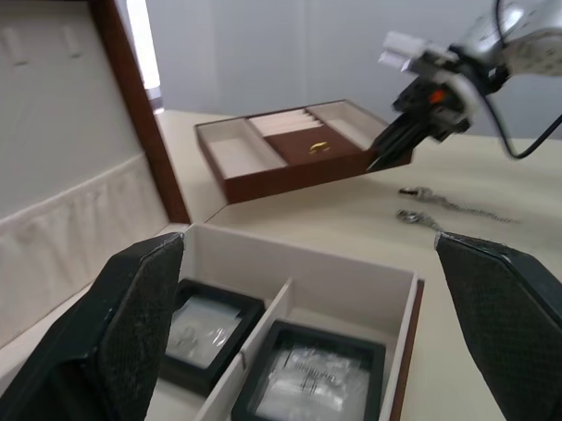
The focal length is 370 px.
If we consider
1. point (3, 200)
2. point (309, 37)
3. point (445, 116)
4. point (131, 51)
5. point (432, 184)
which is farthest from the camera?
point (309, 37)

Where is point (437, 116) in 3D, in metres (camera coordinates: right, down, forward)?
(0.147, -0.089, 0.344)

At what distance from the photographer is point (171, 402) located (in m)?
0.204

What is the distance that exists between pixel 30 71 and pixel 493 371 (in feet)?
0.804

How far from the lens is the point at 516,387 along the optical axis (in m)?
0.070

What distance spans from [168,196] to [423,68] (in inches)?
9.61

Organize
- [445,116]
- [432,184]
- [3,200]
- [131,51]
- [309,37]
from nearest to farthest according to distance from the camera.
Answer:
[3,200] → [131,51] → [445,116] → [432,184] → [309,37]

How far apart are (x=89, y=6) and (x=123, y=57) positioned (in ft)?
0.111

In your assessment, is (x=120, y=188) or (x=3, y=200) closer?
(x=3, y=200)

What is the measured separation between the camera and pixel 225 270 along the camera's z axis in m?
0.275

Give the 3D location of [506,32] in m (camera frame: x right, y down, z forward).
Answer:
(0.199, -0.157, 0.321)

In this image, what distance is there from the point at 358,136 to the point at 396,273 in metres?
0.267

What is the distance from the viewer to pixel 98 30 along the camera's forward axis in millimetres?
234

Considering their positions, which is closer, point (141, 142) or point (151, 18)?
point (141, 142)

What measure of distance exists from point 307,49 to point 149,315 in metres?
0.827

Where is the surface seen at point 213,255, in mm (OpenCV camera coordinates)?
(-51, 33, 276)

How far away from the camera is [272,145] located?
41.3cm

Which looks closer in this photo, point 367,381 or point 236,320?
point 367,381

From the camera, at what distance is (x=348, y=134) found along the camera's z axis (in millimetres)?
459

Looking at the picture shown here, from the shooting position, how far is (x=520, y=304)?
0.222ft

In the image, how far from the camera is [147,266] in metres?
0.075

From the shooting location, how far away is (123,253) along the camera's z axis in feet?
0.255

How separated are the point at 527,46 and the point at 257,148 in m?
0.274
